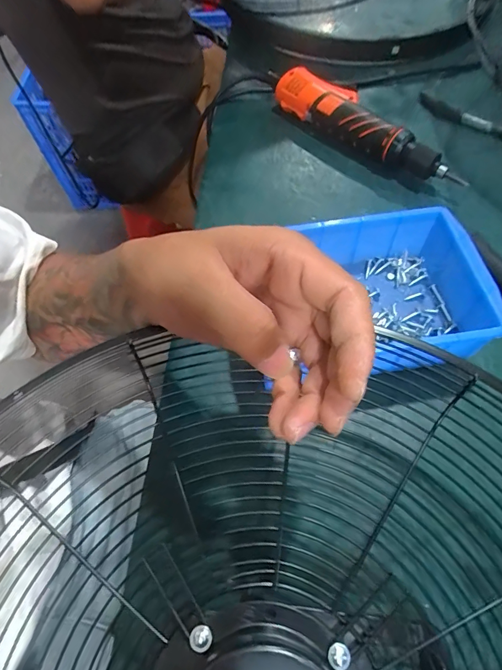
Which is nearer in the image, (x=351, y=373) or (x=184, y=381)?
(x=351, y=373)

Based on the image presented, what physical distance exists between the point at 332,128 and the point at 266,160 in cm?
8.6

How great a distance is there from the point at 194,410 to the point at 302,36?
2.070 ft

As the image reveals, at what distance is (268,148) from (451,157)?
0.707 feet

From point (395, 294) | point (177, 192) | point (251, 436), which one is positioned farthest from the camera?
point (177, 192)

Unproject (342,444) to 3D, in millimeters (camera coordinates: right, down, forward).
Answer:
(73, 87, 322)

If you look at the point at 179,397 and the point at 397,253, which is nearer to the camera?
the point at 179,397

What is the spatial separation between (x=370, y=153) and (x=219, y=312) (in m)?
0.38

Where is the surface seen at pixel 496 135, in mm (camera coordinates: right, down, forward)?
(299, -243, 493)

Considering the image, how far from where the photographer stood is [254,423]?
0.33 metres

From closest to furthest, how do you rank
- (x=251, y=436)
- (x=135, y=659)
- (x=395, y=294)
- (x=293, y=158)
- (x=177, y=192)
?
(x=135, y=659) < (x=251, y=436) < (x=395, y=294) < (x=293, y=158) < (x=177, y=192)

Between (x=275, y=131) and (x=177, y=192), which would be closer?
(x=275, y=131)

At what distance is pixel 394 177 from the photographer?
1.535 ft

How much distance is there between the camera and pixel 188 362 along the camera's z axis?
361 mm

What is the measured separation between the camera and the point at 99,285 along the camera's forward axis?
28.5 cm

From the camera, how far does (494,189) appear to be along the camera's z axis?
17.48 inches

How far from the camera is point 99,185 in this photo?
3.076 feet

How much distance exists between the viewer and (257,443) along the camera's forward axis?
1.071ft

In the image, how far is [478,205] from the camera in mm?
442

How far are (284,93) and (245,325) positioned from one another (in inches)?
17.66

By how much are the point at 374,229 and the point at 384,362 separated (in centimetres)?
12.2

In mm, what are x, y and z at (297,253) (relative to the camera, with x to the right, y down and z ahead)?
(22, -39, 192)

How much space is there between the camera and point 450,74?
55.4 cm
